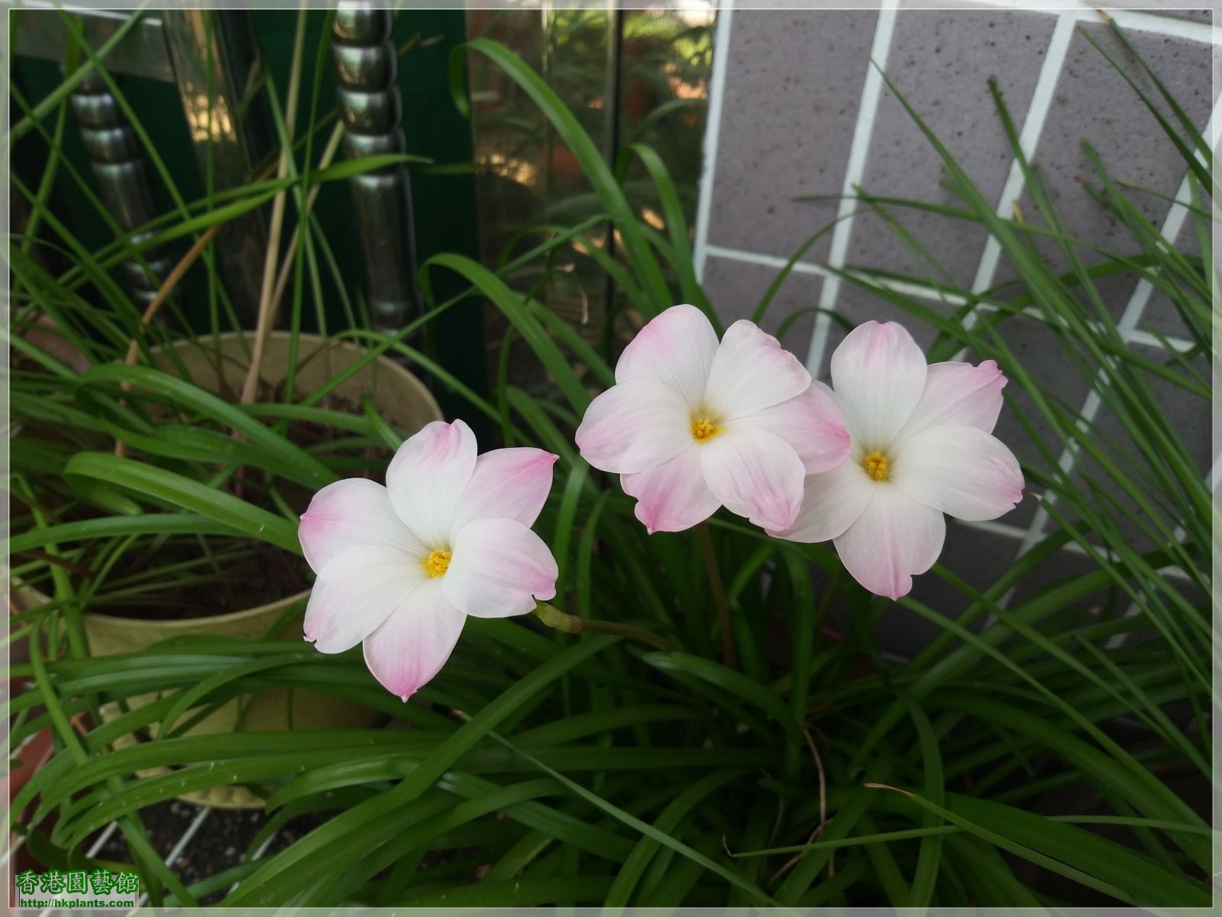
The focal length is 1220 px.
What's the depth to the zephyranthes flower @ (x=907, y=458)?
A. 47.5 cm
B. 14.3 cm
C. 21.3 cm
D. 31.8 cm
D. 31.8 cm
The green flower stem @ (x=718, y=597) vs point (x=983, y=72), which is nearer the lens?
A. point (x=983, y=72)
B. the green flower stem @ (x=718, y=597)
B. the green flower stem @ (x=718, y=597)
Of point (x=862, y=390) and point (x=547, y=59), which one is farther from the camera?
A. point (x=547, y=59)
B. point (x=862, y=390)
A. point (x=547, y=59)
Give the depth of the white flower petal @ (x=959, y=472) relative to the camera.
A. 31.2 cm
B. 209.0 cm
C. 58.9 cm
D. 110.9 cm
A. 31.2 cm
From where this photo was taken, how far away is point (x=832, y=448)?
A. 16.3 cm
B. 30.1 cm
B. 30.1 cm
